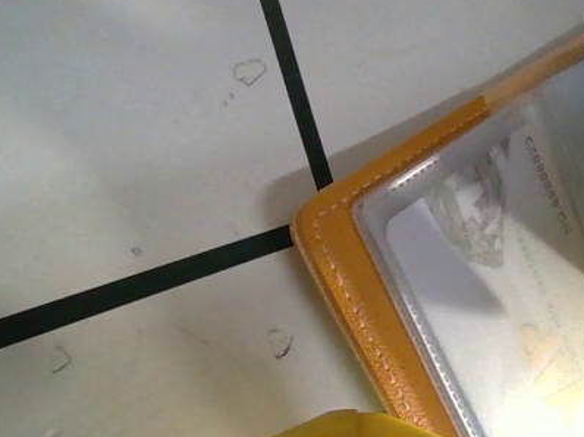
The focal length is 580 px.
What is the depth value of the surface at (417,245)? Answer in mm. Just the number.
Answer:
108
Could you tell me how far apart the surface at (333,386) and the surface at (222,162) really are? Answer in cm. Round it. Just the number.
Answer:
4
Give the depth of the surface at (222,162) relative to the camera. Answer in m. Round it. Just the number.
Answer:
0.10
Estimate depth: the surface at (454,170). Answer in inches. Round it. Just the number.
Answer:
5
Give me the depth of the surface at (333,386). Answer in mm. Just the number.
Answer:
105
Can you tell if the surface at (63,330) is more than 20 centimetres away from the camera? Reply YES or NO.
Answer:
NO.
